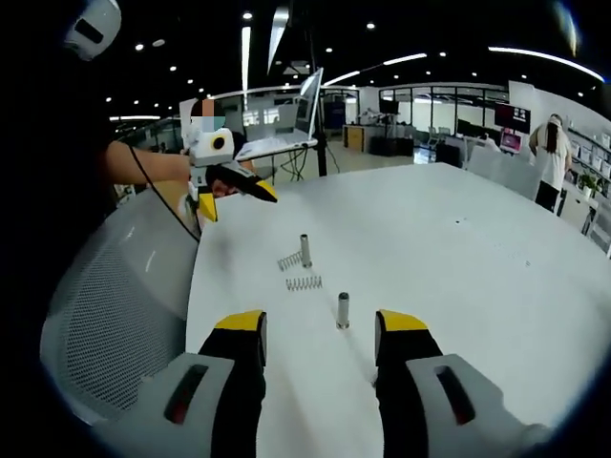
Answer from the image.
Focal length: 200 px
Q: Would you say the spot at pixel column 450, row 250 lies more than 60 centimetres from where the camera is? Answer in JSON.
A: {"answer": false}
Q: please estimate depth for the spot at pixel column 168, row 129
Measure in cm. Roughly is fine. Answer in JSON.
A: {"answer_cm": 369}
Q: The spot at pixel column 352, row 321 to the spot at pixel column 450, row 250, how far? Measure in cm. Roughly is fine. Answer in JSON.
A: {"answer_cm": 24}
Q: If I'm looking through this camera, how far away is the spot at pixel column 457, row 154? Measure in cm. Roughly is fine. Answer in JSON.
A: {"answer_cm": 357}
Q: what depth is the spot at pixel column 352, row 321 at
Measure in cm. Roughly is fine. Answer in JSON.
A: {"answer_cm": 23}
